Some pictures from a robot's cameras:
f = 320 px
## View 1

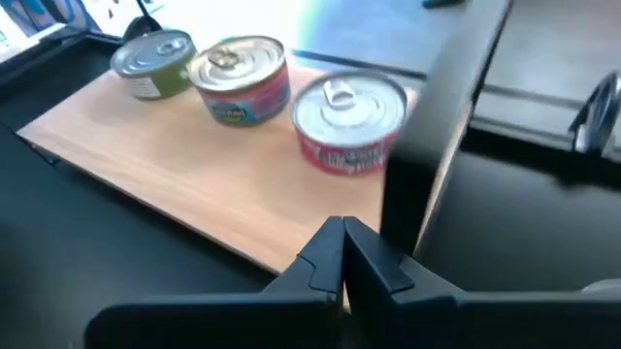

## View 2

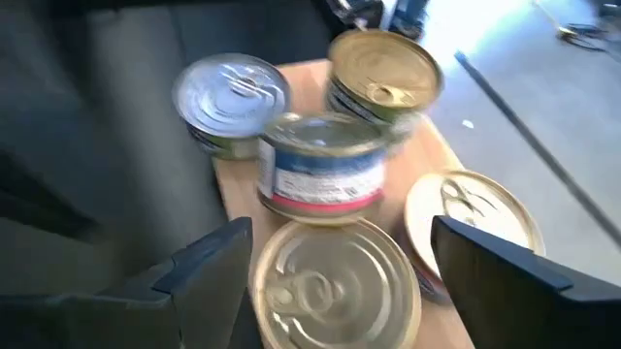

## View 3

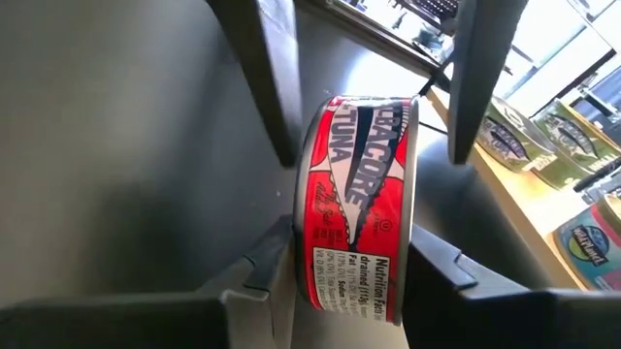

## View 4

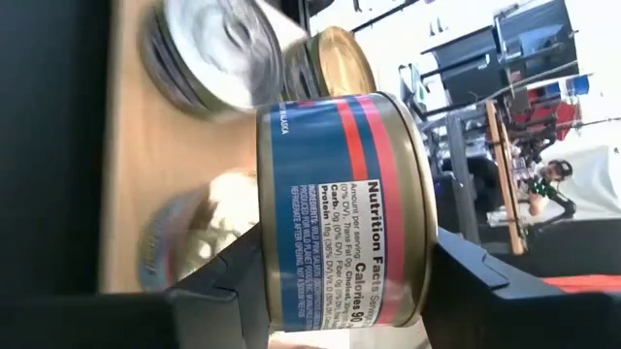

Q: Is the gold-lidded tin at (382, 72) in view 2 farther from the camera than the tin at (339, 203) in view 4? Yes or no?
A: yes
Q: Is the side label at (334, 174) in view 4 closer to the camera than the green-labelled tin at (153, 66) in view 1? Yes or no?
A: yes
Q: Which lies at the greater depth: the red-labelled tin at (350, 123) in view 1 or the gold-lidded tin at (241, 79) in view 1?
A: gold-lidded tin
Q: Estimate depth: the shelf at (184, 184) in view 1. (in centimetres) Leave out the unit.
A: 24.6
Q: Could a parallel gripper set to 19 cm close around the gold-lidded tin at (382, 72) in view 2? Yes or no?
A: yes
